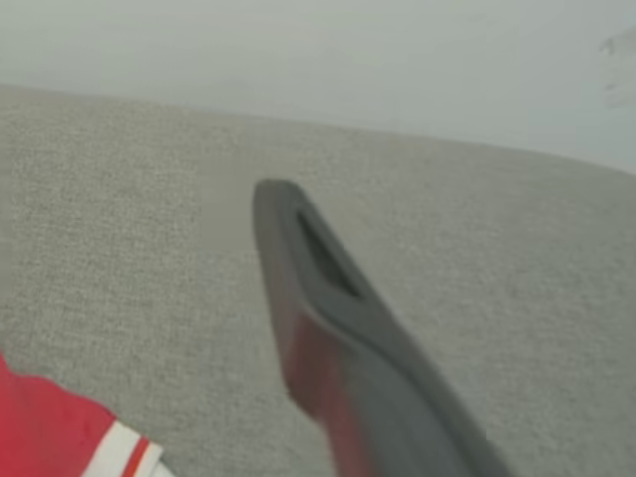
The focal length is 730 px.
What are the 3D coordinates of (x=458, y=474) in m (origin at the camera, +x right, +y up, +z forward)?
(0.012, -0.021, 0.073)

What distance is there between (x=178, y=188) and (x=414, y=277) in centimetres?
11.2

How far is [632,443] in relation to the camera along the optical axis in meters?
0.301

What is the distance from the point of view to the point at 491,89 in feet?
1.997

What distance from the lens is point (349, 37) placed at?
568mm

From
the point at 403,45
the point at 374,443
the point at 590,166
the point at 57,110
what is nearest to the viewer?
the point at 374,443

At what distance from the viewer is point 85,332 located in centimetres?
25.9

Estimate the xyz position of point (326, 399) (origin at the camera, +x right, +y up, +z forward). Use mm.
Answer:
(0, -18, 87)

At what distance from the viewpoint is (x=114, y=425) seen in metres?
0.228

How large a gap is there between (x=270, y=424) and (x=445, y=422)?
186 mm

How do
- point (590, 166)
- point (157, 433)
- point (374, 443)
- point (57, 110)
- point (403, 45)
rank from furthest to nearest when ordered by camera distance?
point (403, 45), point (590, 166), point (57, 110), point (157, 433), point (374, 443)

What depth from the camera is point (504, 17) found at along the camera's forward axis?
1.880ft

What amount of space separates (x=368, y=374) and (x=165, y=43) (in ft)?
1.687

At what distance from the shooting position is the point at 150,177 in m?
0.349

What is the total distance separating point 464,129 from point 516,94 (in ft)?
0.150

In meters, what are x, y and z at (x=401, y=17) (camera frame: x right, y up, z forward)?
(0.061, 0.166, 0.564)

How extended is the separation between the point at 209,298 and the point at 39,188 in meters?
0.099

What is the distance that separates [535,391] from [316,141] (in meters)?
0.181

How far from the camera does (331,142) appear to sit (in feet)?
1.402

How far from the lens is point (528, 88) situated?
61.2 centimetres

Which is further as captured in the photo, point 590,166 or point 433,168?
point 590,166

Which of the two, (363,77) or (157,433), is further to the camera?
(363,77)

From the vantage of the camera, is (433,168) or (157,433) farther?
(433,168)
